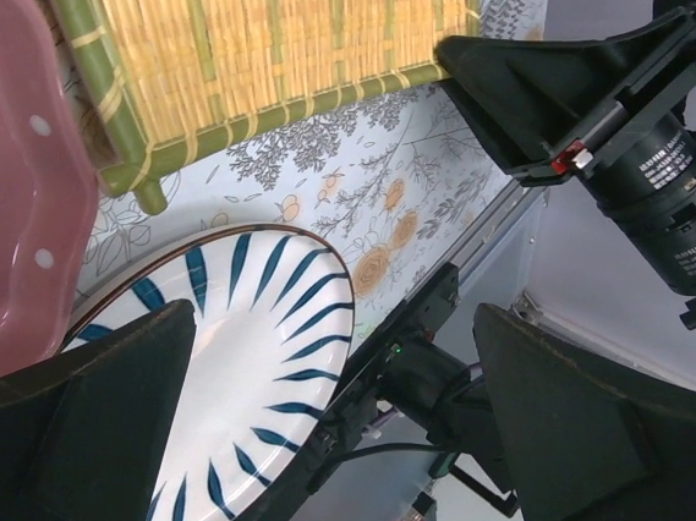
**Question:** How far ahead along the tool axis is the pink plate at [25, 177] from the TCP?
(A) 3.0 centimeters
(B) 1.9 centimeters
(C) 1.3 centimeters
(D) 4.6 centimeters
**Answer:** (A)

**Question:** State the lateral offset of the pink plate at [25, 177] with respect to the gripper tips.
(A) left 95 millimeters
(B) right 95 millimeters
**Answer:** (A)

